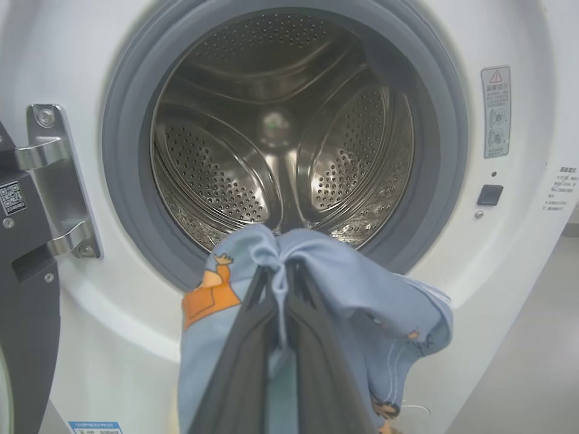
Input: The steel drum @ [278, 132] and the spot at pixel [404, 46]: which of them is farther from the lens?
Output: steel drum @ [278, 132]
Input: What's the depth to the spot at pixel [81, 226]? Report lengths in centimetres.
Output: 27.6
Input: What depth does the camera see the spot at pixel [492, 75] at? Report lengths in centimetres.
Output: 26.2
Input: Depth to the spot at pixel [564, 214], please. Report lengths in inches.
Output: 12.2
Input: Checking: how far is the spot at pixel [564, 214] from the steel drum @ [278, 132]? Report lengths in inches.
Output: 18.6
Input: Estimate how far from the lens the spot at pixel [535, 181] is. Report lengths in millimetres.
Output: 294
